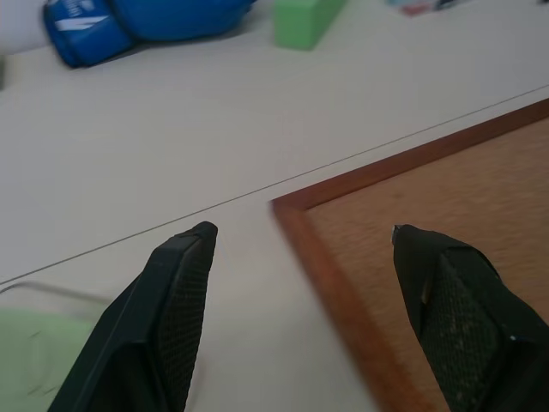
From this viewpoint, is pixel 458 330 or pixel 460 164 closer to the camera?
pixel 458 330

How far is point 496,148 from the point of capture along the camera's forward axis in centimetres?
30.1

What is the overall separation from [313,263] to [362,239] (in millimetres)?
42

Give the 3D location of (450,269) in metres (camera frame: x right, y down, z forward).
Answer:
(0.036, 0.013, 0.070)

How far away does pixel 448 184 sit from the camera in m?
0.280

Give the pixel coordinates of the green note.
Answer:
(23,360)

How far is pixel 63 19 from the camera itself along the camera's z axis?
450 millimetres

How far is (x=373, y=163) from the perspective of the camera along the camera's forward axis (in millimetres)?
300

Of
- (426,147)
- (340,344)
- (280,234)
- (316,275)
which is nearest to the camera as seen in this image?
(340,344)

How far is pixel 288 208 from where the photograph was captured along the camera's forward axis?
0.279 metres

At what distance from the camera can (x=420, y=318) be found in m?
0.084

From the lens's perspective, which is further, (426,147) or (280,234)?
(426,147)

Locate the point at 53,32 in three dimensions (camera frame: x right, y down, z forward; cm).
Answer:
(-30.3, -24.0, 45.6)

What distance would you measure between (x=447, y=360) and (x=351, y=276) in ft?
0.536

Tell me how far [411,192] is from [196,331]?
0.239 meters

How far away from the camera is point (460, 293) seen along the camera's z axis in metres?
0.066

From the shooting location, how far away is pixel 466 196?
0.269m

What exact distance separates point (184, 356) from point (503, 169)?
30.8 cm
